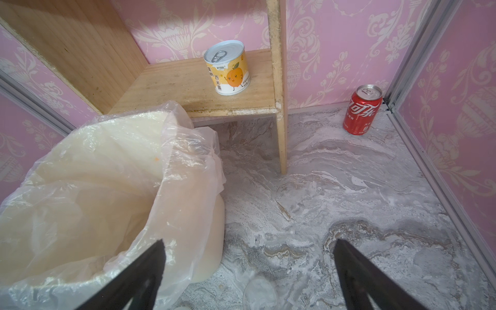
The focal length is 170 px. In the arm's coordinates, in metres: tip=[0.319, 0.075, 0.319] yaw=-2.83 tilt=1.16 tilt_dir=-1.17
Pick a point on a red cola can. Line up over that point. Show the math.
Red cola can: at (365, 101)
Where the gripper would land: (280, 290)
Gap right in the picture ≈ 0.239 m
Gap up in the picture ≈ 0.323 m
Picture right, in the arm's axes = (cos(yaw), sin(yaw)) = (cos(-2.83), sin(-2.83)) = (-0.952, -0.307)
Picture up, in the arm's axes = (-sin(yaw), cos(yaw)) = (0.307, -0.952)
Move = gap right × picture right + gap up × picture up = 0.239 × (-0.952, -0.307) + 0.323 × (0.307, -0.952) = (-0.128, -0.381) m
Target = tip + move = (0.319, 0.075) + (-0.128, -0.381) = (0.191, -0.306) m
Distance to move = √((-0.128)² + (-0.381)²) = 0.402 m
Lined up to begin with (within 0.02 m)? 0.402 ≥ 0.02, so no
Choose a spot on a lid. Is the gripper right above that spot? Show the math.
Lid: at (224, 52)
Where the gripper would land: (280, 290)
Gap right in the picture ≈ -0.050 m
Gap up in the picture ≈ 0.302 m
Picture right, in the arm's axes = (cos(yaw), sin(yaw)) = (cos(-2.83), sin(-2.83)) = (-0.952, -0.307)
Picture up, in the arm's axes = (-sin(yaw), cos(yaw)) = (0.307, -0.952)
Move = gap right × picture right + gap up × picture up = -0.050 × (-0.952, -0.307) + 0.302 × (0.307, -0.952) = (0.140, -0.272) m
Target = tip + move = (0.319, 0.075) + (0.140, -0.272) = (0.459, -0.197) m
Distance to move = √(0.140² + (-0.272)²) = 0.306 m
Lined up (within 0.02 m)? 0.306 ≥ 0.02, so no
